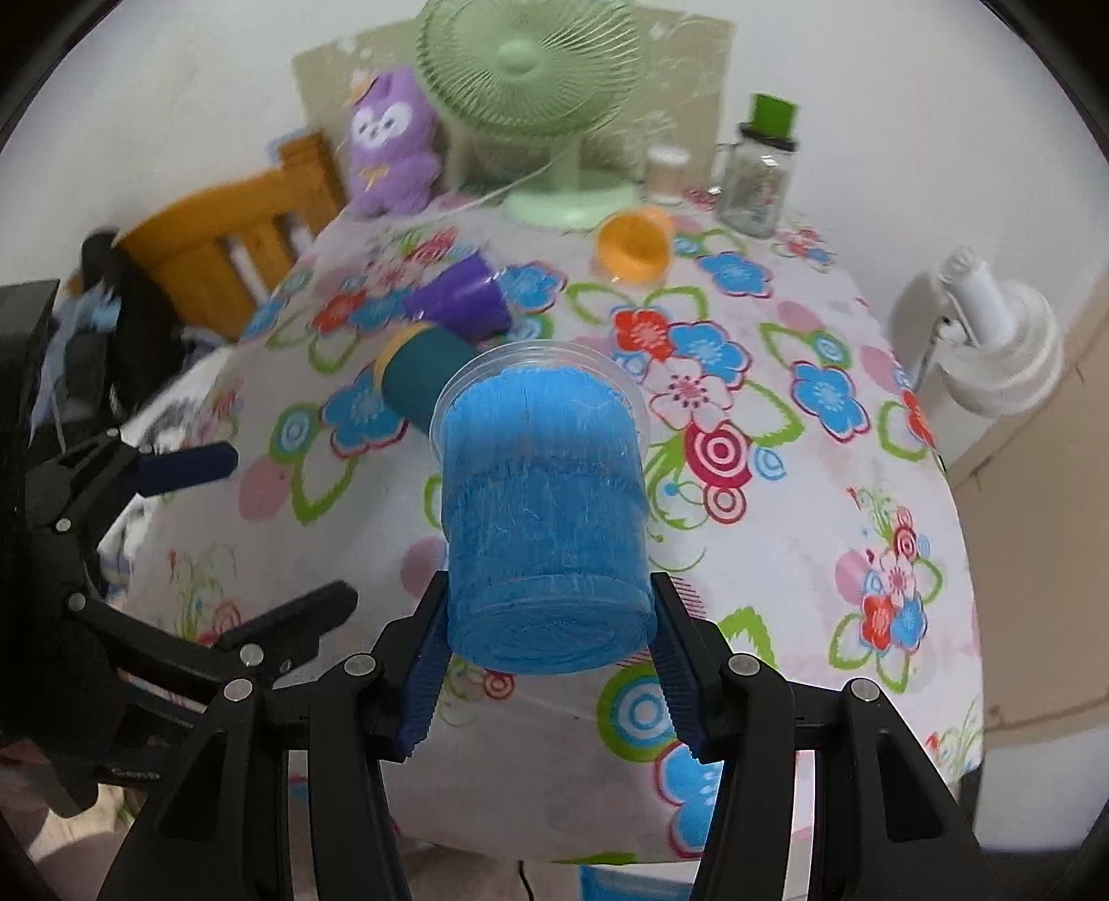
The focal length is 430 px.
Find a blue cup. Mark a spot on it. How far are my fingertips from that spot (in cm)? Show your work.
Where the fingertips would meet: pixel (555, 591), depth ~ 12.9 cm
Blue cup: pixel (545, 513), depth ~ 9.5 cm
Ahead = object depth - fingertip depth = 9.5 - 12.9 = -3.4 cm
Right of the fingertips ~ -0.3 cm
Down from the fingertips ~ -2.8 cm
Total distance = sqrt(ahead**2 + right**2 + down**2) = sqrt((-3.4)**2 + (-0.3)**2 + (-2.8)**2) = 4.4 cm
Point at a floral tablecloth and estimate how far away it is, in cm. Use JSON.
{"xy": [796, 443], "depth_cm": 27.7}
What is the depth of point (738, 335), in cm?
33.5
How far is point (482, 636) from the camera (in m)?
0.09
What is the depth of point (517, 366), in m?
0.12
